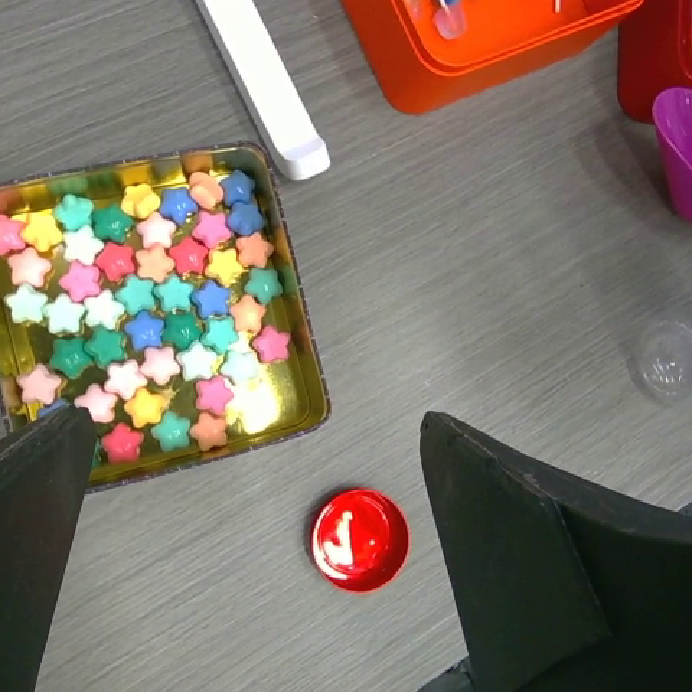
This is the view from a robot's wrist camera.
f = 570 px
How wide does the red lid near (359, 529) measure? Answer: 2.5 inches
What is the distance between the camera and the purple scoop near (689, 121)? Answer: 15.4 inches
